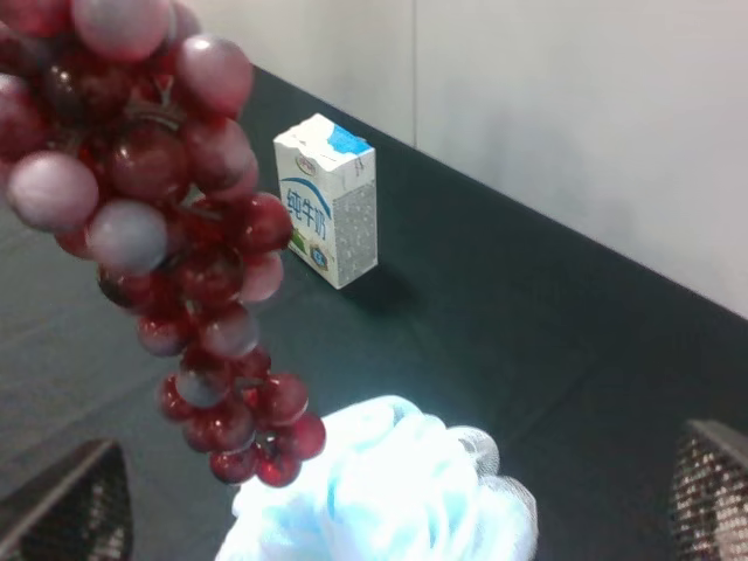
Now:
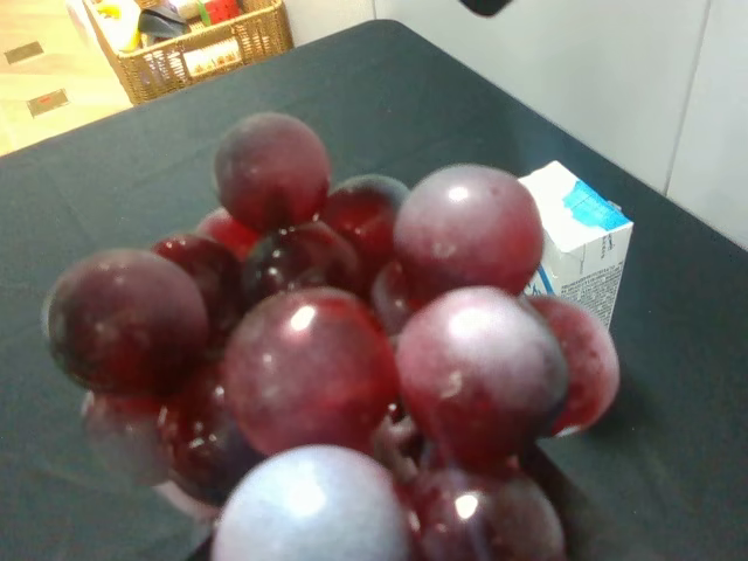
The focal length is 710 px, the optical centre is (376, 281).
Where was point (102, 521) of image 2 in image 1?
out of view
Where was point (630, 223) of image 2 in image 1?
[372, 149]
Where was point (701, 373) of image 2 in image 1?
[447, 264]
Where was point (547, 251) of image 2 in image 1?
[318, 175]
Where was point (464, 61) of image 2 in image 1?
[250, 59]
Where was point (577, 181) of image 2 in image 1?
[335, 126]
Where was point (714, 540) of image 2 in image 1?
[460, 367]
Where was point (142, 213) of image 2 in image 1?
out of view
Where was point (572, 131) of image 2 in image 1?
[342, 107]
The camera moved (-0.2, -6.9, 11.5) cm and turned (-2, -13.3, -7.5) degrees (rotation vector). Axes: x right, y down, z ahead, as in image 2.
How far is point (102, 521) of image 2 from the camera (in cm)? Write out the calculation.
In image 1: out of view, so can't triangulate
Depth by eye ≈ 37.1 cm
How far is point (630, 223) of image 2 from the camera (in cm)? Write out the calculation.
In image 1: (372, 149)
Lens distortion: small
With the camera's turn undone = (372, 149) rotated by (2, 13.3, 7.5) degrees = (560, 131)
Shift in y = 131 - 223 = -92 px
Pixels from centre = 131 - 281 = -150 px
Depth = (focal length * move down - pixels from centre * move ahead) / shift = (710 * (-6.9) - (-150) * 11.5) / (-92) = (-4899 - (-1725)) / (-92) = -3174 / (-92) = 34.5 cm
